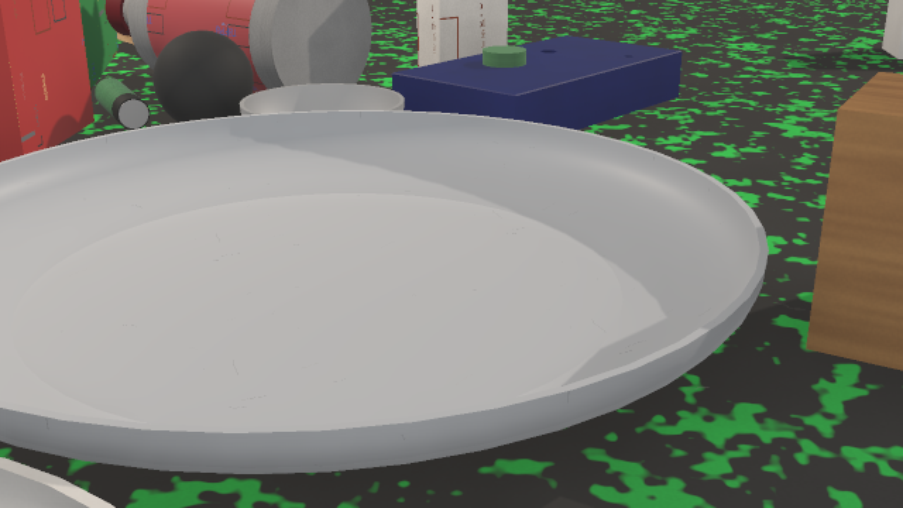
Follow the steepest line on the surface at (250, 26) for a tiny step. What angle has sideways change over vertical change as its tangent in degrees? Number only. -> 12
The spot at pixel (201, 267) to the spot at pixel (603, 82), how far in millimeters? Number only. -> 230
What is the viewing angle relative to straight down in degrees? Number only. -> 69
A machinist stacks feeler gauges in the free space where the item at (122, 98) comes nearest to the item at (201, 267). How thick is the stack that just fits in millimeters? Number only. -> 94
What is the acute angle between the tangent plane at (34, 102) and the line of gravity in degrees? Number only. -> 0
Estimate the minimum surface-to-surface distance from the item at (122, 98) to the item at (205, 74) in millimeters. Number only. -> 7
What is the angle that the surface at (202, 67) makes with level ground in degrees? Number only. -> 63
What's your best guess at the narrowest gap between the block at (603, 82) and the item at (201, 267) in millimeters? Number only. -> 42
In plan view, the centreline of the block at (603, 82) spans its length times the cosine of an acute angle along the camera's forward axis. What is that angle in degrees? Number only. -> 41
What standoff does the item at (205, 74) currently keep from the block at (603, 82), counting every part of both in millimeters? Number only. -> 61
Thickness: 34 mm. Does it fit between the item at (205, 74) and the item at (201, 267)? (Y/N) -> Y
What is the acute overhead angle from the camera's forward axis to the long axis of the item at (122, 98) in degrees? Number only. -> 28
